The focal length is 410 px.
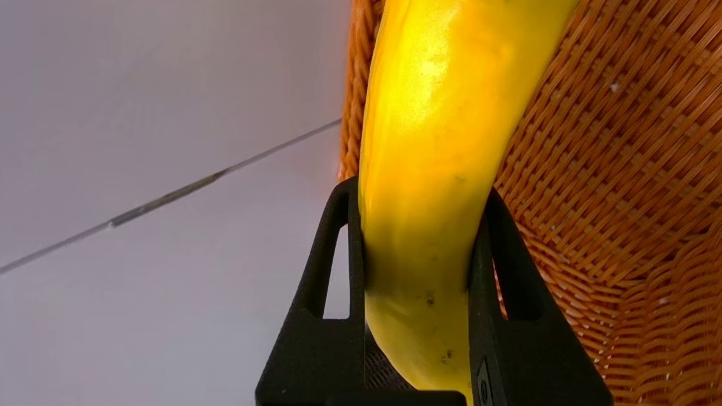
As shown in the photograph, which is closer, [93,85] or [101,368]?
[93,85]

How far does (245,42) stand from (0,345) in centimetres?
16.4

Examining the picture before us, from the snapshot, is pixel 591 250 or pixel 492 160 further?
pixel 591 250

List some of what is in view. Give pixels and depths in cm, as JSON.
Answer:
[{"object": "banana", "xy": [446, 134], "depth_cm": 8.0}]

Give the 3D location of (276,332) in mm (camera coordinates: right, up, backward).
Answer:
(-72, -110, -351)

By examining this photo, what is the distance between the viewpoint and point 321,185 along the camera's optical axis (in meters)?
0.257

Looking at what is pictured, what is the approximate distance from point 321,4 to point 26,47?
103mm

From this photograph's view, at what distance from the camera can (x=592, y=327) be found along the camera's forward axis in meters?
0.219

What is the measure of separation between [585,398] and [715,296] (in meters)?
0.136

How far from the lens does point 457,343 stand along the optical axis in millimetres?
111

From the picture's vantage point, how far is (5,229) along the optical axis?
148 millimetres

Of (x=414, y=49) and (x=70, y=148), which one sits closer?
(x=414, y=49)

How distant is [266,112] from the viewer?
19.1 centimetres

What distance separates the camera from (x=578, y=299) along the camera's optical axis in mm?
233

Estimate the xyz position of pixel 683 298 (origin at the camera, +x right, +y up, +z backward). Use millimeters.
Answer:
(139, -41, -172)

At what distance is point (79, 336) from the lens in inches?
8.05

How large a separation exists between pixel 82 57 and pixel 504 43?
0.127 m

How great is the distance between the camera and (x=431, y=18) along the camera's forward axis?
7.1cm
